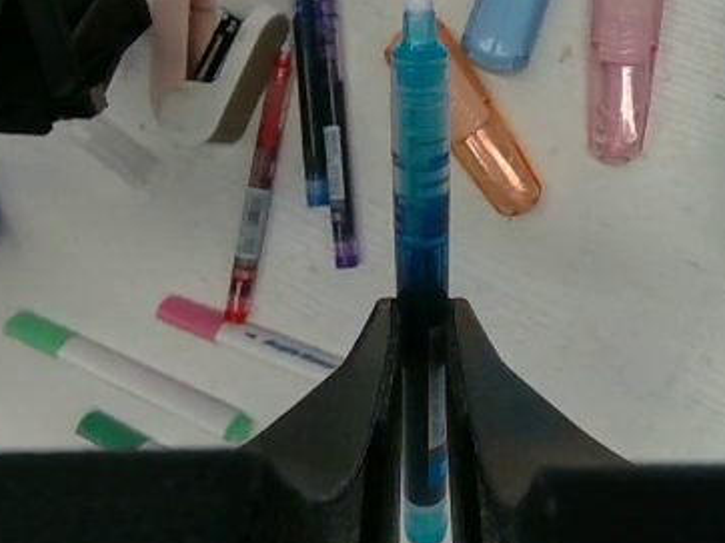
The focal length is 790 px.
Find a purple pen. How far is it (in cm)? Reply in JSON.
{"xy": [327, 3], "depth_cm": 32.2}
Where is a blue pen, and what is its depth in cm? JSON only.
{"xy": [421, 59], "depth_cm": 12.0}
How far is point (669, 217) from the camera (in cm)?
30.1
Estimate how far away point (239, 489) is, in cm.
3.3
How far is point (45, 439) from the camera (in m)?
0.361
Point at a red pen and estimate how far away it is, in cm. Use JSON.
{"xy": [255, 209], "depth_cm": 33.0}
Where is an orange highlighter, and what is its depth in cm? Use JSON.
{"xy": [483, 143], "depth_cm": 30.3}
